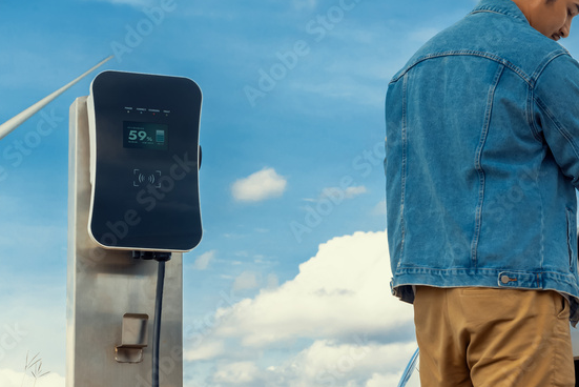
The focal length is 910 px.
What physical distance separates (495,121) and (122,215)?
1.20 m

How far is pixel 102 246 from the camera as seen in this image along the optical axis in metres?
2.86

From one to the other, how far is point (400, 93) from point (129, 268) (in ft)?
3.64

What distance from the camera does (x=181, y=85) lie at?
298cm

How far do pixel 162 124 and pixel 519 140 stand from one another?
1.20 meters

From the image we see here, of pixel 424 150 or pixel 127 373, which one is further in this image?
pixel 127 373

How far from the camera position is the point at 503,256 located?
6.94 feet

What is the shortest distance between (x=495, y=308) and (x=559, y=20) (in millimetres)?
867

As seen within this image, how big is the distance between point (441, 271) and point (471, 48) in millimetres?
562

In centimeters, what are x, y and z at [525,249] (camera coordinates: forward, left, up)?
(212, -54, -13)

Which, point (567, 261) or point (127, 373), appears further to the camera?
point (127, 373)

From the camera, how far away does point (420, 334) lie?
2.28m

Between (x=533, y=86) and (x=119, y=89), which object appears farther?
(x=119, y=89)

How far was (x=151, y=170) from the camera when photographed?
9.39ft

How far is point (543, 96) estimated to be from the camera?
86.6 inches

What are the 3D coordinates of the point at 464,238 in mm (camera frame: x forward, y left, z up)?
(2155, -409, -105)

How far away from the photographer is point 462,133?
2216 mm

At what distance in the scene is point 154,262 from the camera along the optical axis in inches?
119

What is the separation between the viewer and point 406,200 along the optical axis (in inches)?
91.9

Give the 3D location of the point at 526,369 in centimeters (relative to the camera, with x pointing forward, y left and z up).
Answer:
(207, -53, -39)
